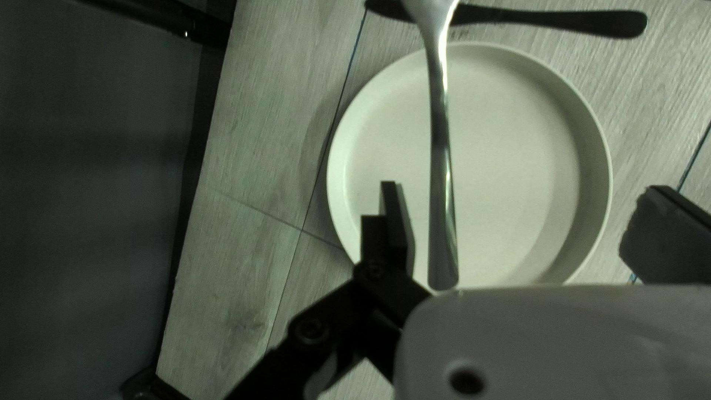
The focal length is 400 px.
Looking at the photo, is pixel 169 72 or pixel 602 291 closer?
pixel 602 291

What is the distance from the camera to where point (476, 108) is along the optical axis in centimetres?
36.7

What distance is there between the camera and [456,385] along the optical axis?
0.217 feet

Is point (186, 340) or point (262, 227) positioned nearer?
point (262, 227)

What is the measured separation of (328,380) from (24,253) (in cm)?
43.8

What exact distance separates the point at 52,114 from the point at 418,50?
36.3 cm

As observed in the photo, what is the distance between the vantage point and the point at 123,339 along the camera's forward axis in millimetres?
520

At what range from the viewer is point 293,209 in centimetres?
45.5

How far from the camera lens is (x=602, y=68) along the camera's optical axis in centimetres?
33.0

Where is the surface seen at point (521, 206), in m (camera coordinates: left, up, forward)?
(-0.153, -0.006, 0.363)

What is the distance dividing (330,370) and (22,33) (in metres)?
0.436

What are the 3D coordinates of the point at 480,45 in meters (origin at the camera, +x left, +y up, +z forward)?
(-0.109, 0.131, 0.339)

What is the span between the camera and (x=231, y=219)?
49.0cm

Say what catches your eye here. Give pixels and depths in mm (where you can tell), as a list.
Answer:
- black knife (548, 19): 340 mm
- plate (511, 163): 362 mm
- silver fork (441, 186)

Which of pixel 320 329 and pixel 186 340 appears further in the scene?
pixel 186 340

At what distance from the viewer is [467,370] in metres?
0.068

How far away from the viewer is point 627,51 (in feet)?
1.056

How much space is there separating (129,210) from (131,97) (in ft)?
0.446
